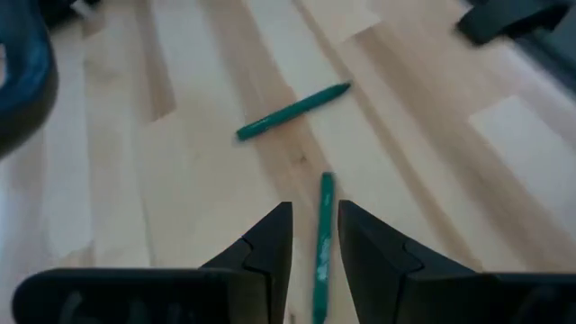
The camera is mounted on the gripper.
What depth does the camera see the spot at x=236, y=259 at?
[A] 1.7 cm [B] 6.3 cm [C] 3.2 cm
B
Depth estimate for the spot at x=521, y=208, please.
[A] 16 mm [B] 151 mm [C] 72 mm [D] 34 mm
B
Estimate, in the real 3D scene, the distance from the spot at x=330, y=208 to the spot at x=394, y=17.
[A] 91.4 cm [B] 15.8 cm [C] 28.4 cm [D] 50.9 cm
B
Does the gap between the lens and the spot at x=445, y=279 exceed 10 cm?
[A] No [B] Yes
A
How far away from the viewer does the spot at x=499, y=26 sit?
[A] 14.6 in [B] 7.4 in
B
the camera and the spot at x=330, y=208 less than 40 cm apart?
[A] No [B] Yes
B
